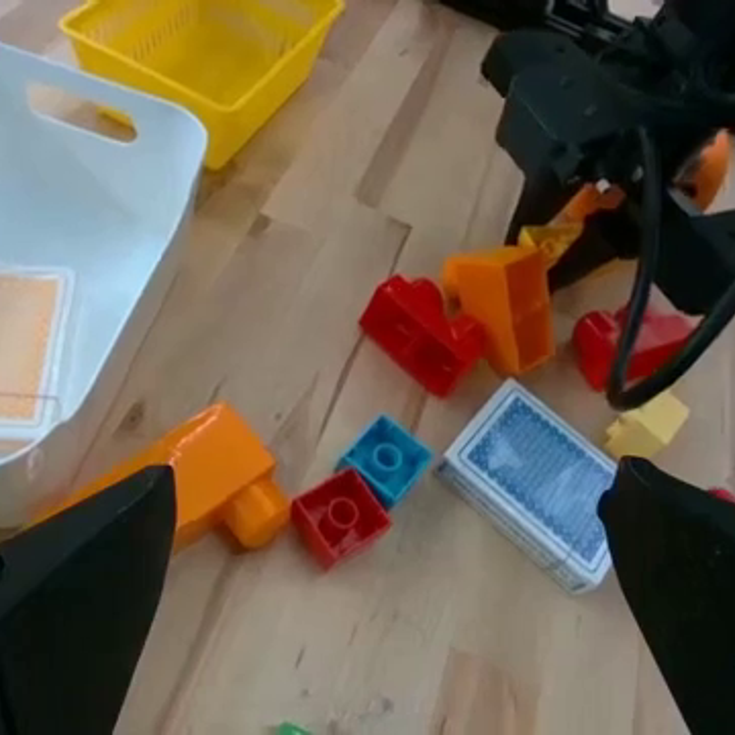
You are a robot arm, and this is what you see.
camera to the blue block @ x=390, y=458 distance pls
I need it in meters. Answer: 0.306 meters
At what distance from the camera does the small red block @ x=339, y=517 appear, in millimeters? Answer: 291 millimeters
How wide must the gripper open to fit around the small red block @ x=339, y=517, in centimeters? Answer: 3.6 centimeters
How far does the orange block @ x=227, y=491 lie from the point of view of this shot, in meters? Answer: 0.269 meters
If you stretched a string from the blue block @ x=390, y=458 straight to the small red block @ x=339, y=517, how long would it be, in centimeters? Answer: 3.7 centimeters
